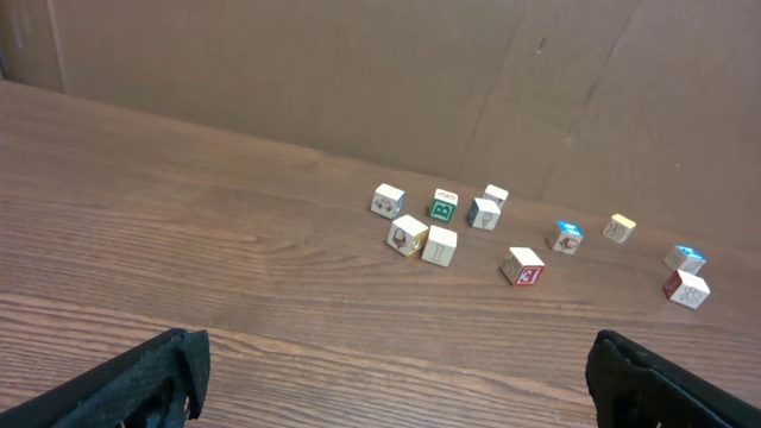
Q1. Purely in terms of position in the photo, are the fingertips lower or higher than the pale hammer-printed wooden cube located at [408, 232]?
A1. The fingertips are lower in the photo.

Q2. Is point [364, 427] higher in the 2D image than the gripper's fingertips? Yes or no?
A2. No.

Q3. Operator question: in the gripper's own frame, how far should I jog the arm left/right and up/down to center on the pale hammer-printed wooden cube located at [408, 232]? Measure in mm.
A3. The gripper should go 28 mm right and 124 mm down.

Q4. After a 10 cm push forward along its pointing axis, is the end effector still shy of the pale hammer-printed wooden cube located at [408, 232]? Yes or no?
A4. Yes.

